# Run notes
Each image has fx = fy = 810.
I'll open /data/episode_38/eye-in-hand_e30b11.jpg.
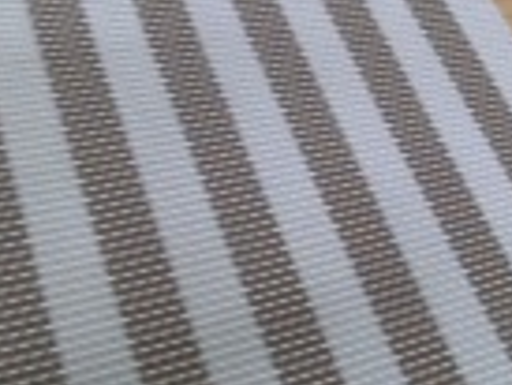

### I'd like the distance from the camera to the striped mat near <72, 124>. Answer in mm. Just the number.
153

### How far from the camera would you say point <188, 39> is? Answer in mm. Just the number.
172

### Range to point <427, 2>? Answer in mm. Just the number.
199

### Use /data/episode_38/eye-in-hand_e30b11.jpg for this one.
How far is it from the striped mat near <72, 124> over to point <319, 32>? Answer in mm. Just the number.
63

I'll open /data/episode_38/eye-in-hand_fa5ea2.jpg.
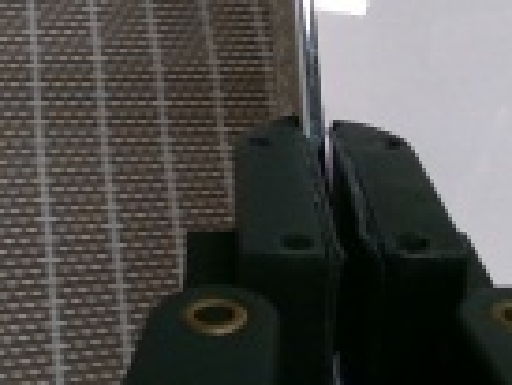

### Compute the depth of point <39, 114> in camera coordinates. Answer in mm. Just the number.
160

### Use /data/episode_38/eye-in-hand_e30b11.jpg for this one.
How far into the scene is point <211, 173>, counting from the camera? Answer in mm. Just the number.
156

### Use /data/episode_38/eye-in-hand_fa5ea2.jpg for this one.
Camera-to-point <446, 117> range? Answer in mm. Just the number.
161

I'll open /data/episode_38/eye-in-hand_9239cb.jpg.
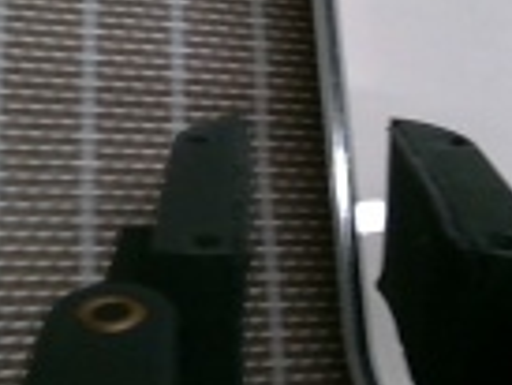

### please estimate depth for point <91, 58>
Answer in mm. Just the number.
117

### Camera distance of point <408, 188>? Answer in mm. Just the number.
85

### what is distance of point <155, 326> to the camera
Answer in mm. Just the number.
68

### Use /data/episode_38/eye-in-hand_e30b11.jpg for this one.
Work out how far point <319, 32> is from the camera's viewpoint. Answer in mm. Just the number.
184

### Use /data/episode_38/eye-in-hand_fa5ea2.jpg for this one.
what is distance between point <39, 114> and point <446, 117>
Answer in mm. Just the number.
81

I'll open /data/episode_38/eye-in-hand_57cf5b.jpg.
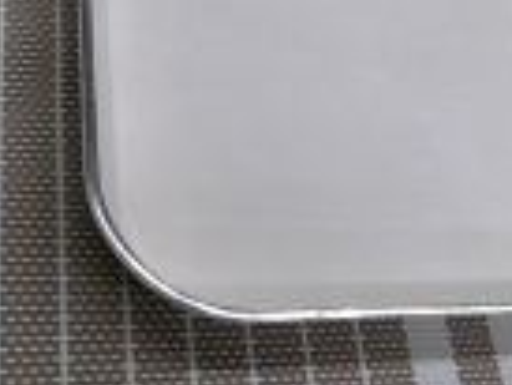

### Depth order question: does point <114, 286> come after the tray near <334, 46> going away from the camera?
No.

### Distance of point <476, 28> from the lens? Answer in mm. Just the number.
233

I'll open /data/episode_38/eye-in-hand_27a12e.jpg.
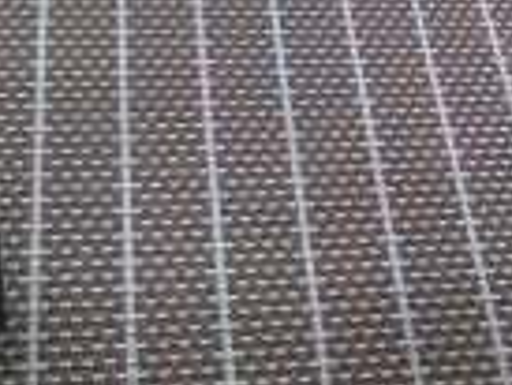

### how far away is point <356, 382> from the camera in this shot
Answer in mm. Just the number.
113

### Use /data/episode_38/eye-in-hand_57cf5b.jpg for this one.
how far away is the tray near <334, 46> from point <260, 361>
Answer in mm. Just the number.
87

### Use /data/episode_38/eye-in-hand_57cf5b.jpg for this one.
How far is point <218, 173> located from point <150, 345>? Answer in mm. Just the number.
43

